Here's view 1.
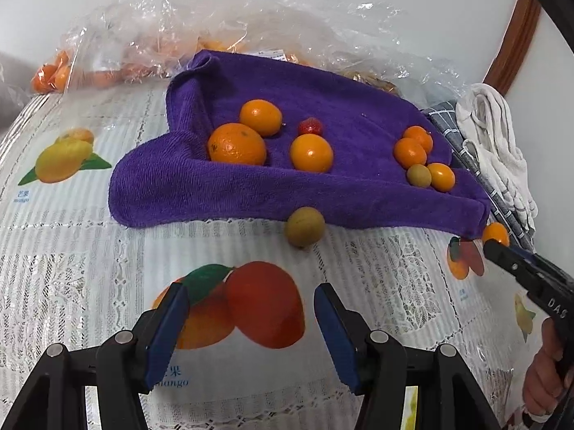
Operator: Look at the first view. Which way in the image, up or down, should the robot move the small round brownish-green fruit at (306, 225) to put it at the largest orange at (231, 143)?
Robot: up
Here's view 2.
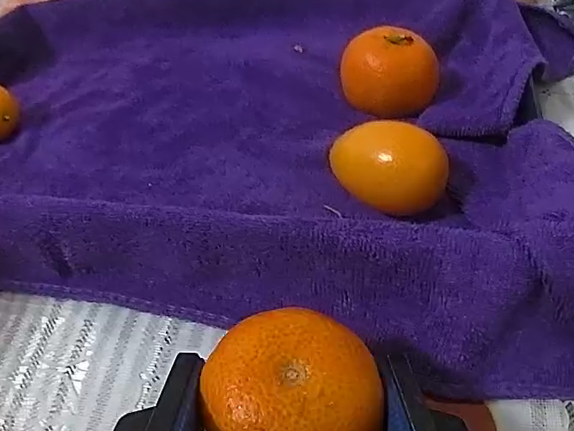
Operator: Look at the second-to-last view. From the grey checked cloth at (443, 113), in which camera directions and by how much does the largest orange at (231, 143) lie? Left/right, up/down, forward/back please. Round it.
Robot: left by 14 inches; down by 6 inches; back by 7 inches
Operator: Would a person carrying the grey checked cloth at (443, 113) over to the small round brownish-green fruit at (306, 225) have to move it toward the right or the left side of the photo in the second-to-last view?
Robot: left
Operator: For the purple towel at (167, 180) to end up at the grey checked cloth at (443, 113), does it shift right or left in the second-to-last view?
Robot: right
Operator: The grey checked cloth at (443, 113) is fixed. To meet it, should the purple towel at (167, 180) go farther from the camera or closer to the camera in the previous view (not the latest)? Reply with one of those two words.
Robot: farther
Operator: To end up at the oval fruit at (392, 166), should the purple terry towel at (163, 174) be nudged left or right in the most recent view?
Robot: right
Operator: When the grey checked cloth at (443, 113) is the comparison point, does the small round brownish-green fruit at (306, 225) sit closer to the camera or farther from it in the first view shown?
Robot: closer
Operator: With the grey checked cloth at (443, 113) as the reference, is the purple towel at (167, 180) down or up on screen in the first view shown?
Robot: down
